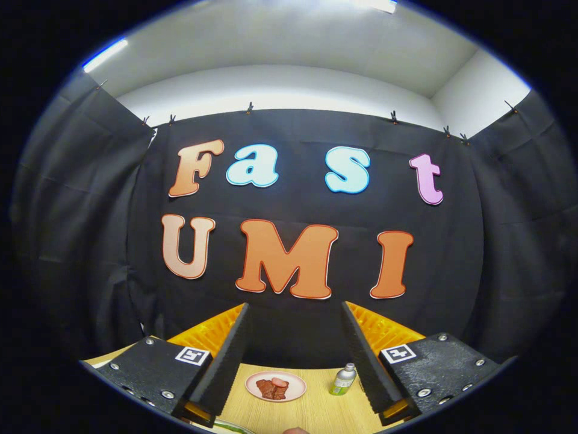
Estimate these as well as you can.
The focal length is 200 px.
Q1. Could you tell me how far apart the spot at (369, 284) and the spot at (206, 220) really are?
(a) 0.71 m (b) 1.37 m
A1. a

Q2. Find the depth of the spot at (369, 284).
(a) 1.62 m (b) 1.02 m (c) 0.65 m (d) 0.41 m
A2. c

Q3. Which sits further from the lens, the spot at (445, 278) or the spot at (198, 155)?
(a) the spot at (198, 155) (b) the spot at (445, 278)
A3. a

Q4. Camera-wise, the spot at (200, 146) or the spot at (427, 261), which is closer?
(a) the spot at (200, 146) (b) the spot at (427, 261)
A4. b

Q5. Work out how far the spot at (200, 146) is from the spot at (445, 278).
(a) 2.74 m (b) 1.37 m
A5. b

